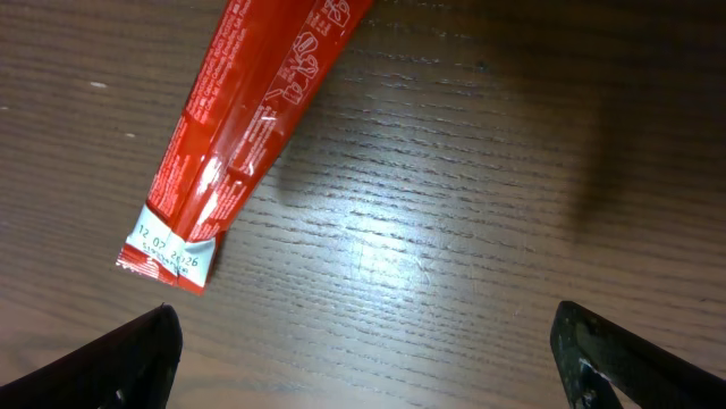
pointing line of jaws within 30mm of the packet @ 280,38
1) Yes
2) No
2
